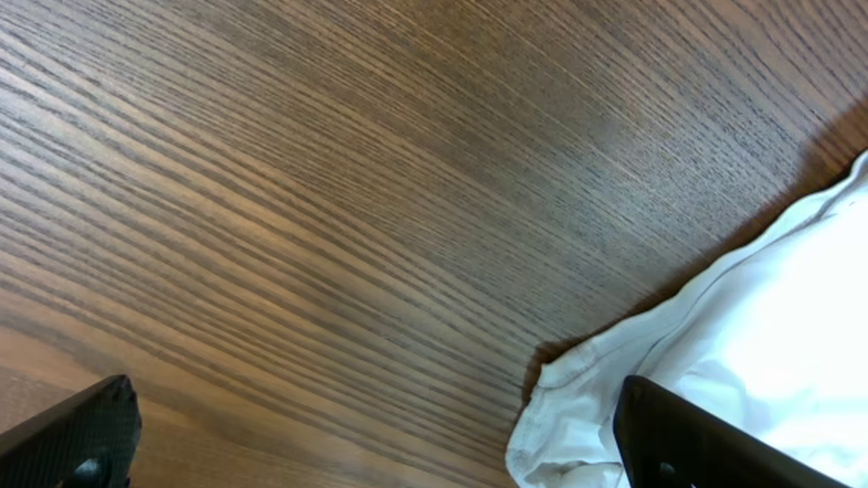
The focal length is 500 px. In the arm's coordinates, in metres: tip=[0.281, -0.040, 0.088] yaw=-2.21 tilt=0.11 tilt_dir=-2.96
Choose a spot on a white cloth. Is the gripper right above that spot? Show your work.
White cloth: at (751, 345)
Spot straight below the gripper: (357, 178)
Error right in the image ≈ 0.184 m
Error up in the image ≈ -0.086 m
Image right, in the arm's axes = (cos(yaw), sin(yaw)) = (cos(-2.21), sin(-2.21)) = (-0.597, -0.803)
Image up, in the arm's axes = (-sin(yaw), cos(yaw)) = (0.803, -0.597)
Move = error right × image right + error up × image up = 0.184 × (-0.597, -0.803) + (-0.086) × (0.803, -0.597) = (-0.179, -0.096) m
New position = tip + move = (0.281, -0.040) + (-0.179, -0.096) = (0.102, -0.136) m
Length of the move = √((-0.179)² + (-0.096)²) = 0.203 m
Lined up (within 0.02 m)? 0.203 ≥ 0.02, so no
